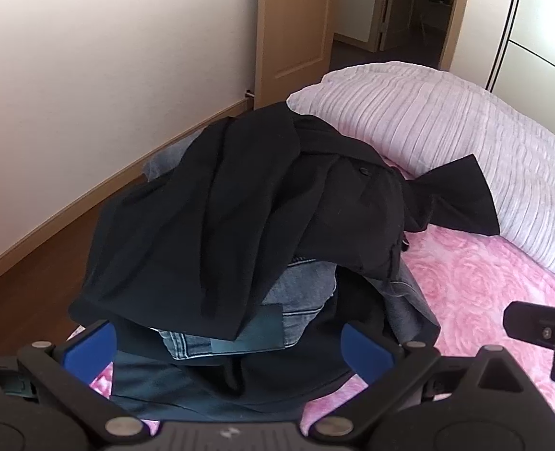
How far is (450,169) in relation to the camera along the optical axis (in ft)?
2.328

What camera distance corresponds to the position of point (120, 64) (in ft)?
3.680

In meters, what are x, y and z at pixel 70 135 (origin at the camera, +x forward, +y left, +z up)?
(1.088, 0.720, 0.328)

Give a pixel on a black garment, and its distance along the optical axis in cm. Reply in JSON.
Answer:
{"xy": [236, 214], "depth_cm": 33.4}

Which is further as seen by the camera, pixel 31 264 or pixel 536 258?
pixel 31 264

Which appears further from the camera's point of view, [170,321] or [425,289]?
[425,289]

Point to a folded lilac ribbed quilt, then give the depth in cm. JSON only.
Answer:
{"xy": [476, 147], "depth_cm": 73.5}

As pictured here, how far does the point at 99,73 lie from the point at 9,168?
453 mm

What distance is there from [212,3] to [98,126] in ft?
2.391

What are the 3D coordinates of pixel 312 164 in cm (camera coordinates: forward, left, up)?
(38.1, -3.8, 6.5)

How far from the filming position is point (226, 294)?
1.034 feet

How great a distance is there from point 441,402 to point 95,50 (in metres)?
1.306

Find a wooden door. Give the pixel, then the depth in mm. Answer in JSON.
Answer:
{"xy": [294, 3], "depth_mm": 1639}

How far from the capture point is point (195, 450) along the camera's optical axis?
5.3 centimetres

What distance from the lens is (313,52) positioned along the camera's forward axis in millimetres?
2035

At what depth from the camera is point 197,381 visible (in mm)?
384

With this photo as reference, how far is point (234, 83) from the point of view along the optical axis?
1742mm

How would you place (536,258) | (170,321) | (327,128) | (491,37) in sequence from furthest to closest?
(491,37) → (536,258) → (327,128) → (170,321)

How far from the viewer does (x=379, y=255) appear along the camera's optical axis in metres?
0.401

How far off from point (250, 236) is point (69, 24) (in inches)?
41.26
